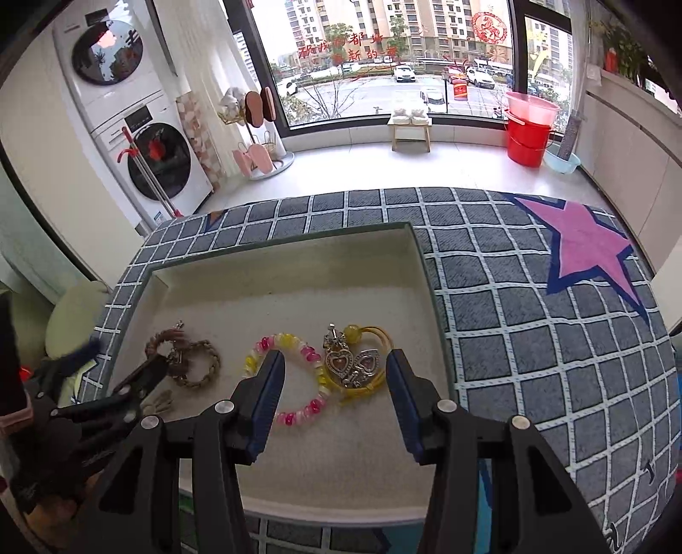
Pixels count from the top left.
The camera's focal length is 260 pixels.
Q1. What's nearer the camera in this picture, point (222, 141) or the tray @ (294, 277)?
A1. the tray @ (294, 277)

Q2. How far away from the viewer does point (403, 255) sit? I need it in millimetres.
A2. about 211mm

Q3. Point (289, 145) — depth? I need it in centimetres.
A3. about 173.5cm

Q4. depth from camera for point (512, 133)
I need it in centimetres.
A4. about 111.3cm

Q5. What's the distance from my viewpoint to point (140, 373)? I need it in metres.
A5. about 0.130m

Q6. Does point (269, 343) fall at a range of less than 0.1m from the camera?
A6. no

